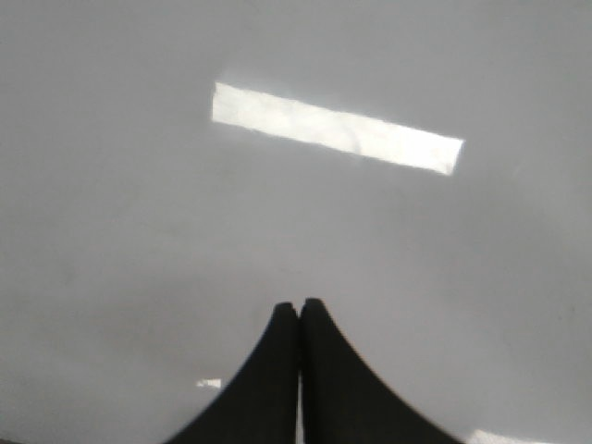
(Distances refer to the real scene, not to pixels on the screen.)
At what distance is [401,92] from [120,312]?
16.2 centimetres

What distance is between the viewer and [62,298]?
18.4 centimetres

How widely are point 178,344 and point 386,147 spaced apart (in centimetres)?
12.6

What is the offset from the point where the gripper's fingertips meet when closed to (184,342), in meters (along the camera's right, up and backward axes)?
(-0.048, -0.021, -0.068)

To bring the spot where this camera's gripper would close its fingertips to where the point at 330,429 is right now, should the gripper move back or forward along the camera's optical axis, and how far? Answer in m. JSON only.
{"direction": "back", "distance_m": 0.054}

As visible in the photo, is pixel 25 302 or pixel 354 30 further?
pixel 354 30

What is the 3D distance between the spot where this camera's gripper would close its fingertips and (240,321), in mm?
77

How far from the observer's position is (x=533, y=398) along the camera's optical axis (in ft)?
0.61

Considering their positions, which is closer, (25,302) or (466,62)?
(25,302)

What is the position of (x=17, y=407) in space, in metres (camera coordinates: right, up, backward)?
(-0.106, -0.073, -0.171)

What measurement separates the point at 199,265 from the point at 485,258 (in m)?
0.12

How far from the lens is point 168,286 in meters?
0.19

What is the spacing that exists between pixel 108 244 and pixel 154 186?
0.03 m

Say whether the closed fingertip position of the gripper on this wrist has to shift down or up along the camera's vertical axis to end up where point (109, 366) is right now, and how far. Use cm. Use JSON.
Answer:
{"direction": "down", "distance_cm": 2.9}

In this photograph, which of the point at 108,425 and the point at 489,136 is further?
the point at 489,136

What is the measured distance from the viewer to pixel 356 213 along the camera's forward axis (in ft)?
0.67

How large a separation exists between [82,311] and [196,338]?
1.83 inches

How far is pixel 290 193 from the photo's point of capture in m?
0.20

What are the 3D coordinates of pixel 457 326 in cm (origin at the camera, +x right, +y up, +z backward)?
(6.7, -4.8, -19.3)

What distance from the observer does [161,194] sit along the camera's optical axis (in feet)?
0.65

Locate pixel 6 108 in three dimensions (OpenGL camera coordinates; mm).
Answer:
(-130, 46, -203)

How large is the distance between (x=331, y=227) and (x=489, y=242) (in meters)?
0.07

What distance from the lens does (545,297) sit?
19.8 centimetres

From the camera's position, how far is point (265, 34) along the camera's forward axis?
0.743ft

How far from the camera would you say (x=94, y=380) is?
6.99 inches
